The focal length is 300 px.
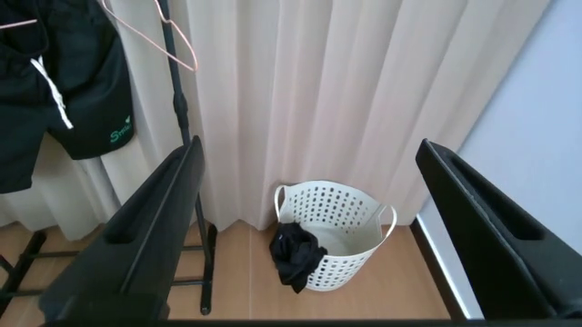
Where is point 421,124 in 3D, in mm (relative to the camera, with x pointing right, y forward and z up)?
(488, 1071, 146)

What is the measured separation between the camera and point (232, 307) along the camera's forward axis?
115.4 cm

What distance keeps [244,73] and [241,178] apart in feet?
1.630

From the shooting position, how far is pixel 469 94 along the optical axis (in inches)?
39.33

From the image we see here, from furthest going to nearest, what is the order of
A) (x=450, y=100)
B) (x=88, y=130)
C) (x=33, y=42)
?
(x=450, y=100) → (x=88, y=130) → (x=33, y=42)

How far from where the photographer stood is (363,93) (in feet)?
3.133

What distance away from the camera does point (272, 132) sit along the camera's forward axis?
1023 mm

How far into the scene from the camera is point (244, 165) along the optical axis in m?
1.202

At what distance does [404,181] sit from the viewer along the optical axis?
1.297 metres

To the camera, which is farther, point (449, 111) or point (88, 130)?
point (449, 111)

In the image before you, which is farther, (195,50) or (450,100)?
(450,100)

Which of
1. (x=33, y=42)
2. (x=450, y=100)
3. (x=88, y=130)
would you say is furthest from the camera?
(x=450, y=100)

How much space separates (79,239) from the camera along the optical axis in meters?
1.283

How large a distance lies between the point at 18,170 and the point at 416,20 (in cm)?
110.2

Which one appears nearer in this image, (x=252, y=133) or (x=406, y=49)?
(x=406, y=49)

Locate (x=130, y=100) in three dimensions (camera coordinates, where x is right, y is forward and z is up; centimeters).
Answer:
(-48.7, 89.1, 19.7)

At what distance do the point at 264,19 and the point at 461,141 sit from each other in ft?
2.910

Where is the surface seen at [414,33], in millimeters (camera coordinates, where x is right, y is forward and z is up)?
(355, 820, 373)

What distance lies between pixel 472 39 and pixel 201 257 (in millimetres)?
1299

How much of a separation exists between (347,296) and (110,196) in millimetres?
1055

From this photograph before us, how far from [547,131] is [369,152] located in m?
0.541

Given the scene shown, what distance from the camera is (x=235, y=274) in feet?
4.124

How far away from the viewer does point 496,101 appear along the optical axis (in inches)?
39.88
